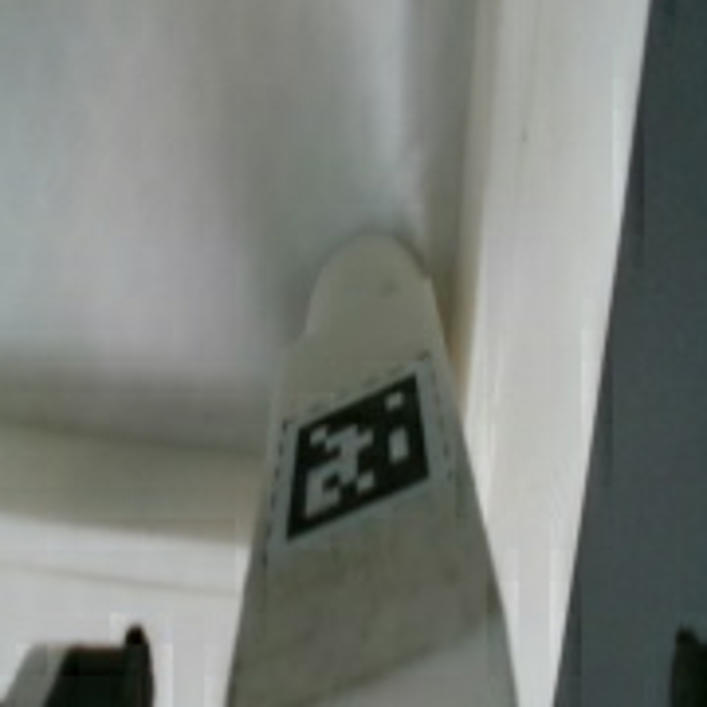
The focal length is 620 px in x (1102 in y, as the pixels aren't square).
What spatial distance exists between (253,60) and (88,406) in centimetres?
6.6

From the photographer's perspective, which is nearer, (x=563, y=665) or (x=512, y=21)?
(x=512, y=21)

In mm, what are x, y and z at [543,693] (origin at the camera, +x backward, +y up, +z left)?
(-146, -45, -45)

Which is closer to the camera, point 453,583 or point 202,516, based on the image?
point 453,583

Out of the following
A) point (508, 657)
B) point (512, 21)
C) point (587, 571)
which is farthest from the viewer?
point (587, 571)

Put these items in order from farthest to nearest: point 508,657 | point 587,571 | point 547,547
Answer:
point 587,571 > point 547,547 > point 508,657

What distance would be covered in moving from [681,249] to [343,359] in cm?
9.3

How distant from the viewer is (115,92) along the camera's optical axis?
14.5 cm

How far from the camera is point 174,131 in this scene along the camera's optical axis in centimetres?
14.7

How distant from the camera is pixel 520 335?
0.128m

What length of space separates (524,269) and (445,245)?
2.9 centimetres

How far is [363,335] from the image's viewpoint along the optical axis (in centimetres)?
11.8

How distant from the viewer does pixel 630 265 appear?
0.154 m

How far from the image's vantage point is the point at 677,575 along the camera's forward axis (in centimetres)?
17.2

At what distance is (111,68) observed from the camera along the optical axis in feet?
0.473

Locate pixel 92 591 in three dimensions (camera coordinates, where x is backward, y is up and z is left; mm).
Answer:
(-140, -30, 58)

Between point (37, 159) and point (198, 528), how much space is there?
63 millimetres

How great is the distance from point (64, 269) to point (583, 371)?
122 mm

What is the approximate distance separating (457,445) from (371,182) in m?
0.070

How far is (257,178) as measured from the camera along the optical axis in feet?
0.488

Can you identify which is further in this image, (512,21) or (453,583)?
(512,21)

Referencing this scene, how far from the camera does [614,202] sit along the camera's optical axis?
122 mm

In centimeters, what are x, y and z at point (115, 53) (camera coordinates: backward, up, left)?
(-14.4, 3.9, 5.4)
